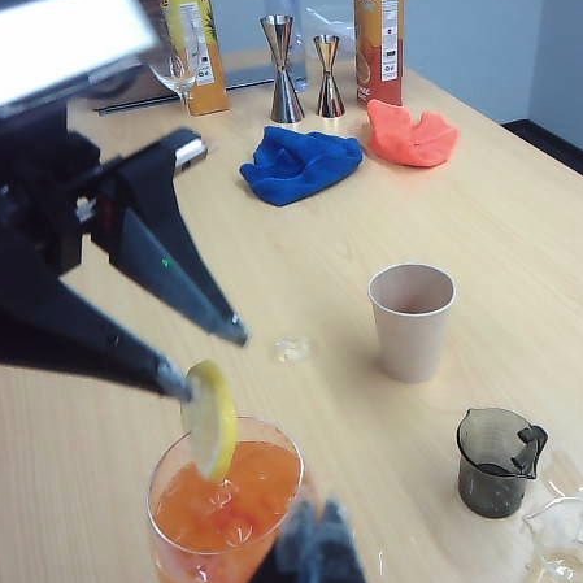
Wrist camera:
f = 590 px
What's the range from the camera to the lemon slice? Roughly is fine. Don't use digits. ten inches
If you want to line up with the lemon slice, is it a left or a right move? left
